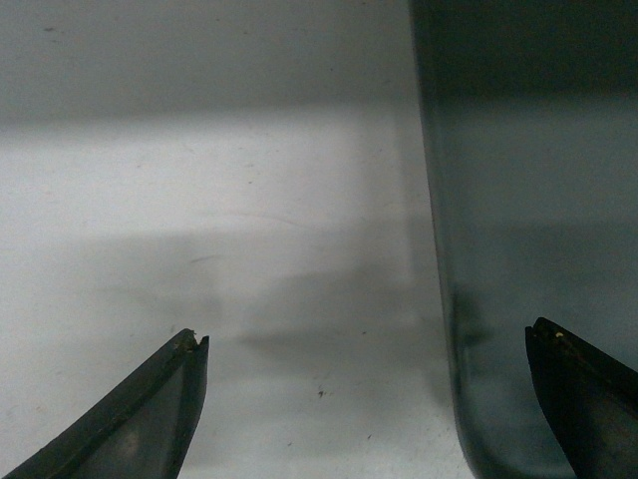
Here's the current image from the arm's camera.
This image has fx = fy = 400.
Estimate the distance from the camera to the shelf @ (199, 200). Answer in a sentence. From the lens, the shelf @ (199, 200) is about 126 millimetres away.
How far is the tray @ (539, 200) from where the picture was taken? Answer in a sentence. Measured from the camera, the tray @ (539, 200) is 120 millimetres away.
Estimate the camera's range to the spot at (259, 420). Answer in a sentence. The spot at (259, 420) appears at a camera distance of 112 millimetres.
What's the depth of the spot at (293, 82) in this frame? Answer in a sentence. The spot at (293, 82) has a depth from the camera of 135 millimetres.
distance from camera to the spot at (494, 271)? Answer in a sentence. The camera is separated from the spot at (494, 271) by 118 millimetres.
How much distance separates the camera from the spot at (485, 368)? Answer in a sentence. The camera sees the spot at (485, 368) at a depth of 108 millimetres.
